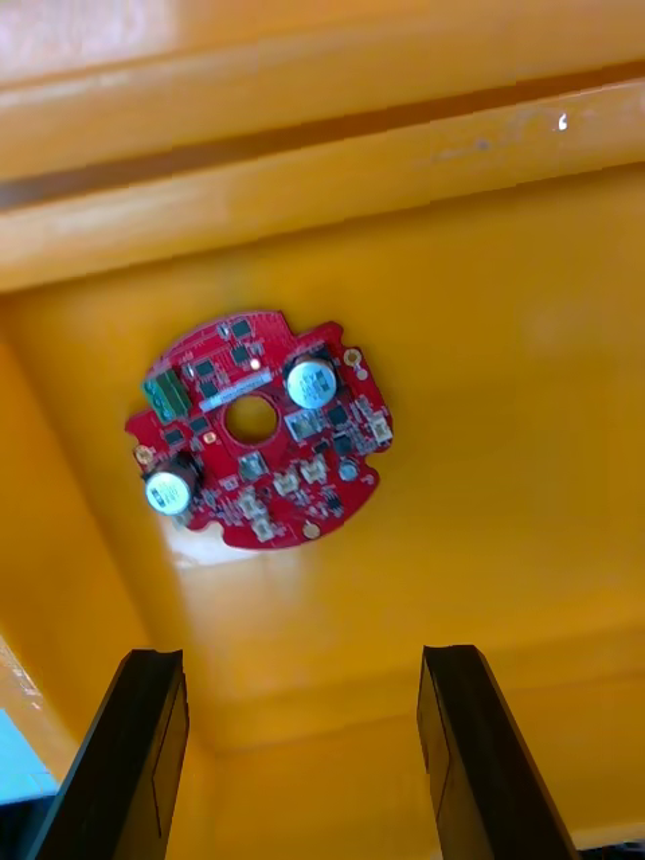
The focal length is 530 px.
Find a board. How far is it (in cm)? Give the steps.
Location: (255, 429)
Opposite edges: (140, 468), (380, 393)
Apparent span = sqrt((380 - 140)^2 + (468 - 393)^2) = 251 px
Real span: about 9.1 cm
Distance = focal length * real span / apparent span = 530 * 9.1 / 251 = 19.2 cm
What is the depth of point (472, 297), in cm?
18.4
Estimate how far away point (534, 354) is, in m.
0.195
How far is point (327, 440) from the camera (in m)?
0.191
